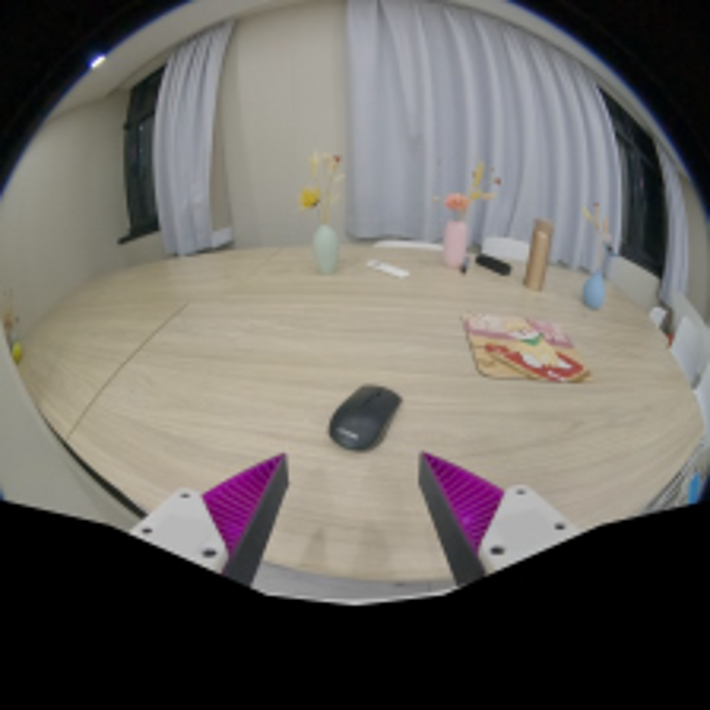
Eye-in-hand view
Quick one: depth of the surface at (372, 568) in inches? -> 7.5 in
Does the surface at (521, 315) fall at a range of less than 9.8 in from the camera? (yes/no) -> No
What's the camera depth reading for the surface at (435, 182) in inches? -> 40.5 in
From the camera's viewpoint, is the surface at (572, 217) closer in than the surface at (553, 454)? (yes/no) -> No
